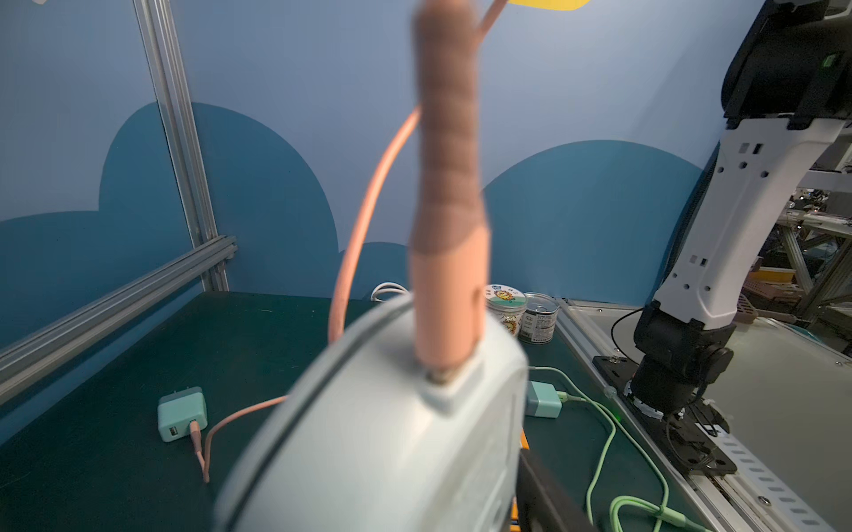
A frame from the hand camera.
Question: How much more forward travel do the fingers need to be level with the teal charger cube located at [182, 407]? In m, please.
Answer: about 0.169 m

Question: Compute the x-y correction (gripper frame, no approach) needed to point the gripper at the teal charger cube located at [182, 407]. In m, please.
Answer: left by 0.255 m, then down by 0.161 m

